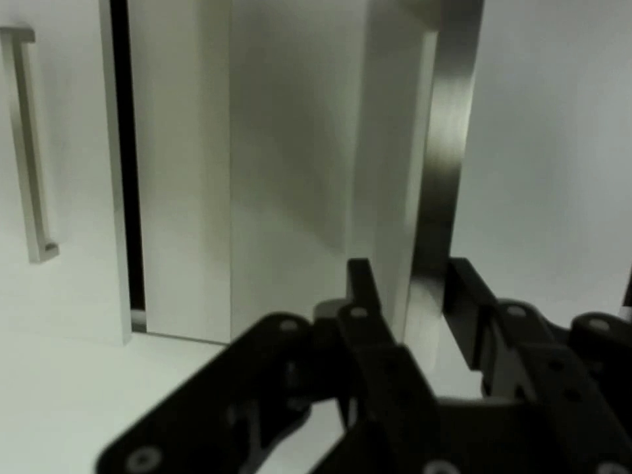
| greater camera distance (the surface at column 598, row 384, the surface at column 336, row 288) | The surface at column 336, row 288. |
| greater camera distance (the surface at column 296, row 135, the surface at column 502, row 397) | The surface at column 296, row 135. |
| measured depth of the surface at column 253, row 146 | 8.0 inches. |
| the surface at column 336, row 288 / the surface at column 253, row 146 distance | 2.8 inches. |
